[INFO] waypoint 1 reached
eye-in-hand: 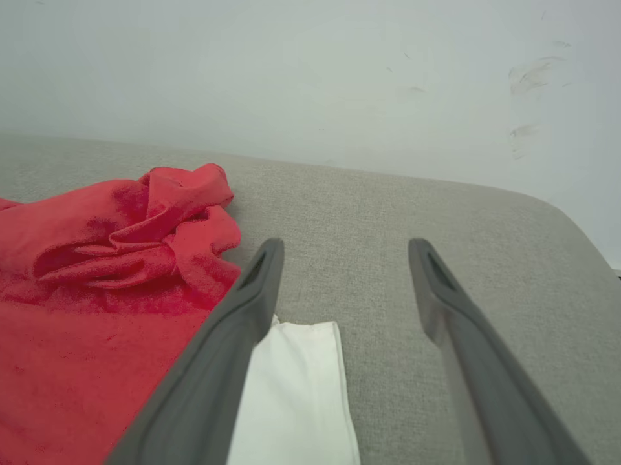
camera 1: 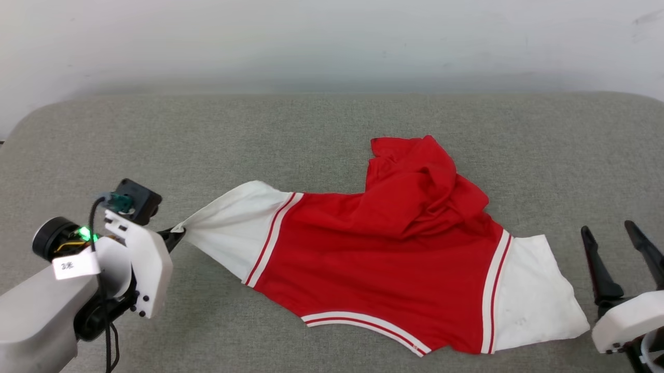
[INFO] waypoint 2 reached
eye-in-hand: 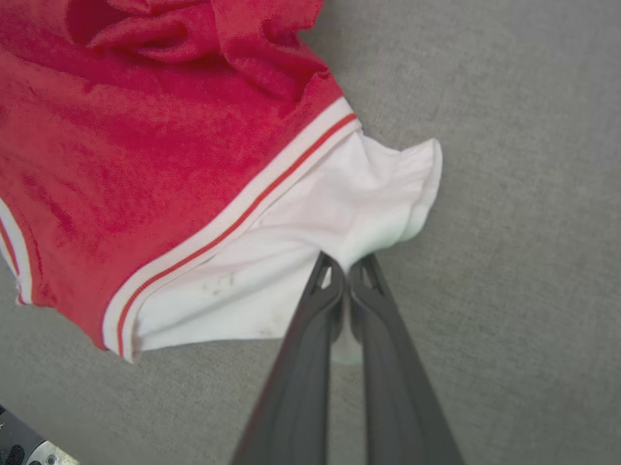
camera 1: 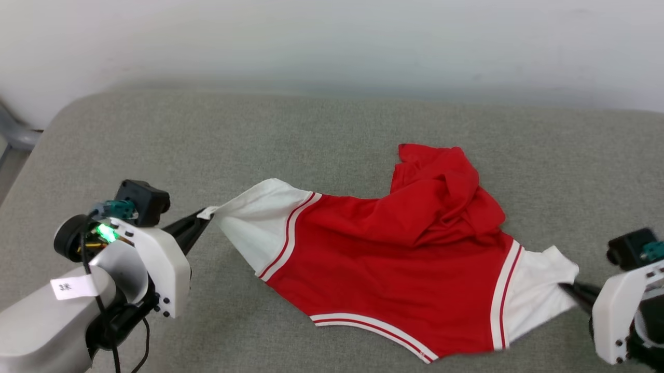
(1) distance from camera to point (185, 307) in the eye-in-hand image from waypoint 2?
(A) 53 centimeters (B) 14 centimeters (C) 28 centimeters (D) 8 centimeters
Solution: (B)
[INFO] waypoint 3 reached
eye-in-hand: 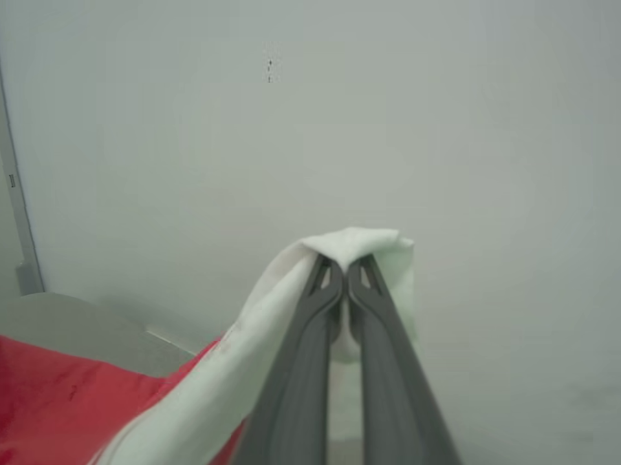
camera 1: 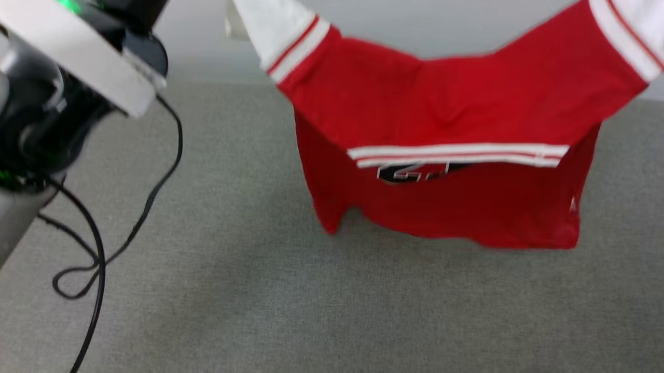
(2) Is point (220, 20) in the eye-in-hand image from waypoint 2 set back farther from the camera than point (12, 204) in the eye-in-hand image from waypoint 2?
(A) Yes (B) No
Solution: (B)
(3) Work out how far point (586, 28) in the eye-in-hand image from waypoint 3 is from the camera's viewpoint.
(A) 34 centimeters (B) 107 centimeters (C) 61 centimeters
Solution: (A)
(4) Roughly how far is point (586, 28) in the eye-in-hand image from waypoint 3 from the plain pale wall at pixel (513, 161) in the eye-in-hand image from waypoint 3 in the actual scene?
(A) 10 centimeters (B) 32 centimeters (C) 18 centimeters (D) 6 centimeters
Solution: (C)
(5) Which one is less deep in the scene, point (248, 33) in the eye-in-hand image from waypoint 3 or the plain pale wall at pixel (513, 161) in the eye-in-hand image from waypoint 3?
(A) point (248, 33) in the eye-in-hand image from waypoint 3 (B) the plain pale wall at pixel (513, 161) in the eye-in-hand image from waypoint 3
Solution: (B)
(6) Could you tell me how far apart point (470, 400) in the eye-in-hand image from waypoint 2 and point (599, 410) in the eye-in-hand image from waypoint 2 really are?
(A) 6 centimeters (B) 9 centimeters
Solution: (A)
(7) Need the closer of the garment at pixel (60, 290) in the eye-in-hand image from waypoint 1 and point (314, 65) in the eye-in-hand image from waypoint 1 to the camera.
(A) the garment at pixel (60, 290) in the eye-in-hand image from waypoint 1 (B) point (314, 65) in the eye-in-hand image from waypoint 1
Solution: (A)
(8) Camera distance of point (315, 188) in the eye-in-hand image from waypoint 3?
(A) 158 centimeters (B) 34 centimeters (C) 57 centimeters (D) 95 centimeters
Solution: (C)
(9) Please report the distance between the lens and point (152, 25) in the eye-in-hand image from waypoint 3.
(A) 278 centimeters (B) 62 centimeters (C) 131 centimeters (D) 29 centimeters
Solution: (B)
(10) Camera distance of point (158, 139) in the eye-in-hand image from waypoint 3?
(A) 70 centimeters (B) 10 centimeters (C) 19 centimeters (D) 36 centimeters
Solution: (A)
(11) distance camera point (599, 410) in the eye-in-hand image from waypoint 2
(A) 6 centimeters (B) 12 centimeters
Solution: (B)
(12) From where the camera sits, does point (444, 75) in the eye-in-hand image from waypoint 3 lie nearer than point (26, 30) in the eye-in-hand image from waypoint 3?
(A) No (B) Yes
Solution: (B)
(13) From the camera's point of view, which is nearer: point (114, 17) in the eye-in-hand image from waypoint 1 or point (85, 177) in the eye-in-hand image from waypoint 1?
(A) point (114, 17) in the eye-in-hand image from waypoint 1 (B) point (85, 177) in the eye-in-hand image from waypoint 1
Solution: (B)
